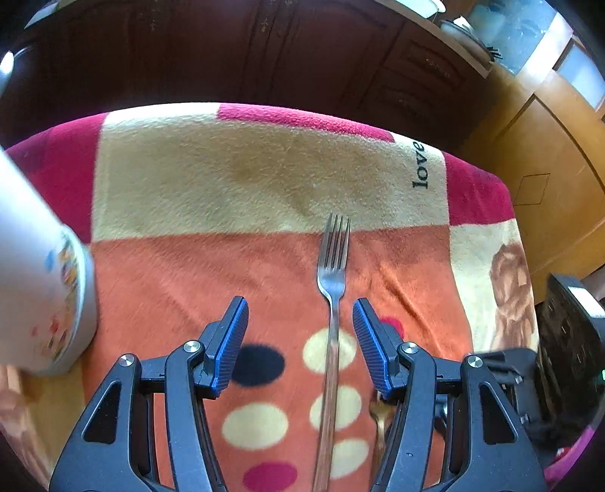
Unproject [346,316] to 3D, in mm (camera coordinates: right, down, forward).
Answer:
(34, 49, 160)

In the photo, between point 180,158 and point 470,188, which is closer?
point 180,158

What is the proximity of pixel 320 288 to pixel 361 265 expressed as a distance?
0.042 m

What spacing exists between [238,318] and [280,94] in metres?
0.865

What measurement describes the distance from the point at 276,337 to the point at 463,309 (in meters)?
0.198

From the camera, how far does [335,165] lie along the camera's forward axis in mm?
180

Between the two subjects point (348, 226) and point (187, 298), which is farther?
point (348, 226)

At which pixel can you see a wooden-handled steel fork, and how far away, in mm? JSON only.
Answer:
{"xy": [333, 280], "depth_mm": 168}

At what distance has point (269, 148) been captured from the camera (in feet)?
0.527

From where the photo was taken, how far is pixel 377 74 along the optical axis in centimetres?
66.1

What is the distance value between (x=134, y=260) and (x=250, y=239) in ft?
0.279

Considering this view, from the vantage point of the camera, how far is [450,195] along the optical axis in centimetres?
22.9

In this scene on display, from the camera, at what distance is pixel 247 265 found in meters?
0.155

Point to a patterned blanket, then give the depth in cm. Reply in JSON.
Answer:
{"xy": [264, 181], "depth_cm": 16.5}

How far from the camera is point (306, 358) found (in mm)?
138

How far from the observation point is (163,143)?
0.436 feet

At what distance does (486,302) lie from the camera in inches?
8.54

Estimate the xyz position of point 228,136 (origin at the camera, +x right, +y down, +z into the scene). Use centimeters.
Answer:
(-5.1, -8.0, 14.8)
